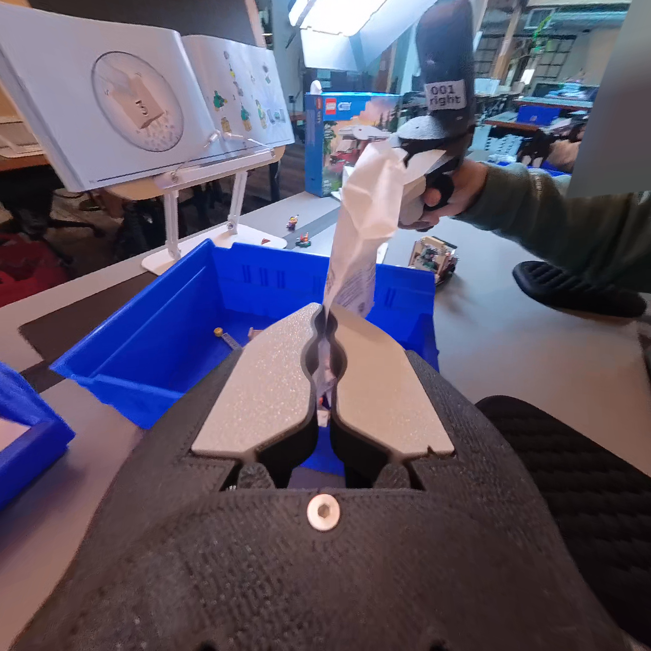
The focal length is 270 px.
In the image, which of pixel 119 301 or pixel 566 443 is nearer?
pixel 566 443

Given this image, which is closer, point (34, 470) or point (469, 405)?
point (469, 405)

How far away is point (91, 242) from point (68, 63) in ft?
7.34

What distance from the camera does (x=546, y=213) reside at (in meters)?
0.33

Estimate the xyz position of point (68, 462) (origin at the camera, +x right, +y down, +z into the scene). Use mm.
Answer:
(-226, 120, 240)

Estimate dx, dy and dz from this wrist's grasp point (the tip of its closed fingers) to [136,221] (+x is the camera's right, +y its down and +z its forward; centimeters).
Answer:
(-107.3, -57.8, 140.4)

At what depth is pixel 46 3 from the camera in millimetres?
234

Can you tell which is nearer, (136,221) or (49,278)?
(49,278)

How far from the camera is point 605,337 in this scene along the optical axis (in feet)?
1.30

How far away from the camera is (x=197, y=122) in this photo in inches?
13.39

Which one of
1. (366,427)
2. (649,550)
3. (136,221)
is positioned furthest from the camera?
(136,221)

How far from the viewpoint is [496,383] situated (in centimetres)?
32.7

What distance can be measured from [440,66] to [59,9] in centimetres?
34.3

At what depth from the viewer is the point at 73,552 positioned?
7.74 inches

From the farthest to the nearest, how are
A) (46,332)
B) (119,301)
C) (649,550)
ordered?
(119,301), (46,332), (649,550)

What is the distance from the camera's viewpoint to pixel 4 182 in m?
1.06

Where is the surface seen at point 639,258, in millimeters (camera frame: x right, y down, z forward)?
(375, -80, 326)

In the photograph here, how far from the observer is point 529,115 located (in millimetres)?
2389

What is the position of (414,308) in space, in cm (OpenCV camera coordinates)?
(11.0, -2.1, 33.7)

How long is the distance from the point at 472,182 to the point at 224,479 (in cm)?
38.2

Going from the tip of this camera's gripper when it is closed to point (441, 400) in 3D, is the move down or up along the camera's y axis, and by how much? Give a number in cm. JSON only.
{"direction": "down", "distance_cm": 3.0}

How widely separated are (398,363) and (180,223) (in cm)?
225.3

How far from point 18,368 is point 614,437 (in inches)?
25.54

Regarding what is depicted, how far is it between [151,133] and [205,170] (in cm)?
6.6

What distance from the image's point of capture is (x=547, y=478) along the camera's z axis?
0.761 ft

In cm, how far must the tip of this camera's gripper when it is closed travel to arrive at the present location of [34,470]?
27.1

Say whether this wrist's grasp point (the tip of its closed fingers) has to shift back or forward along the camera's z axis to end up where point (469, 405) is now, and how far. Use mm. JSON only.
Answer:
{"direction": "back", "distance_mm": 68}
